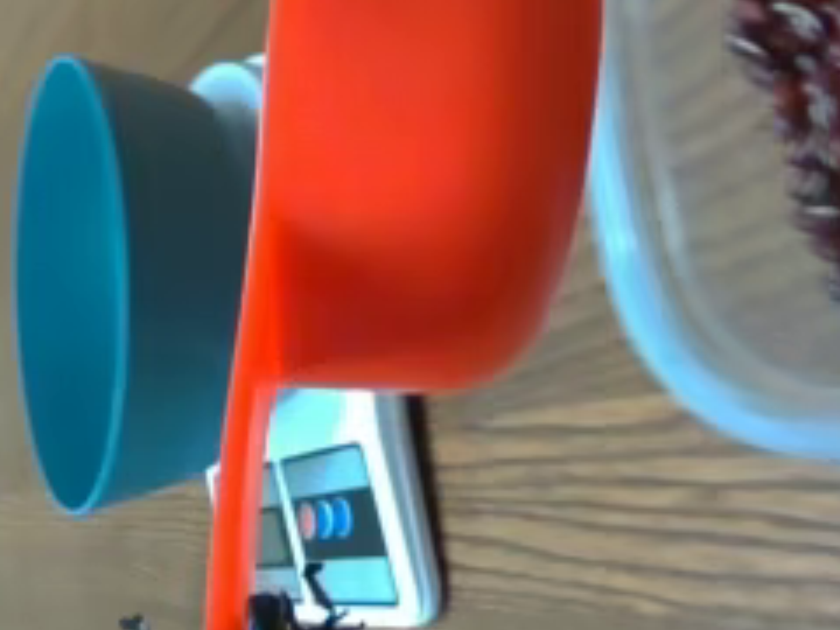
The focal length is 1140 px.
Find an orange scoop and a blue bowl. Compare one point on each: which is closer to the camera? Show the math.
Orange scoop: at (435, 5), depth ≈ 9.5 cm
Blue bowl: at (134, 218), depth ≈ 34.3 cm
Comparison: 9.5 < 34.3
Answer: orange scoop
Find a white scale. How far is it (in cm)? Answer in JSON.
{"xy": [344, 484], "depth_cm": 39.3}
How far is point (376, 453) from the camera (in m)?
0.373
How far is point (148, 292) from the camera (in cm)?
34.3
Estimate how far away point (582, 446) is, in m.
0.310
